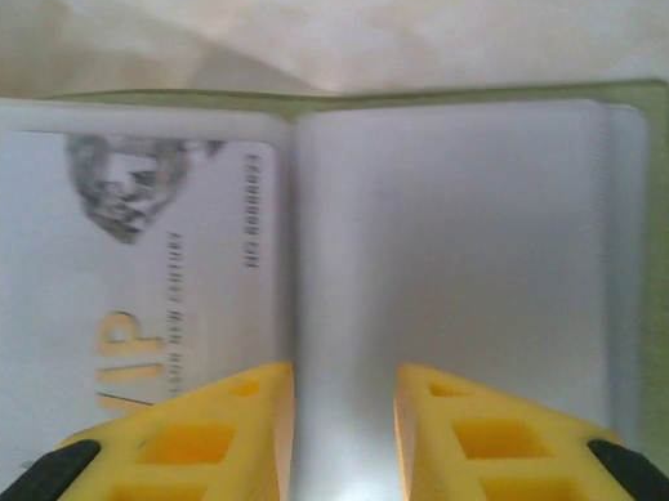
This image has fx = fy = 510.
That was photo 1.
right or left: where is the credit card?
left

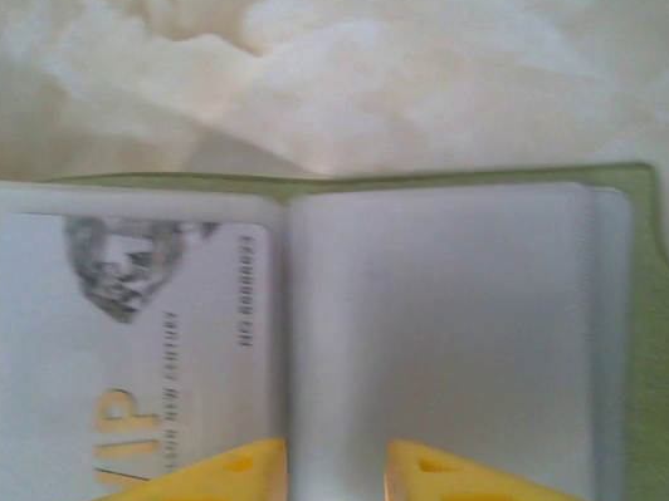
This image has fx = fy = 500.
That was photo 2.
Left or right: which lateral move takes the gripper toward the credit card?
left

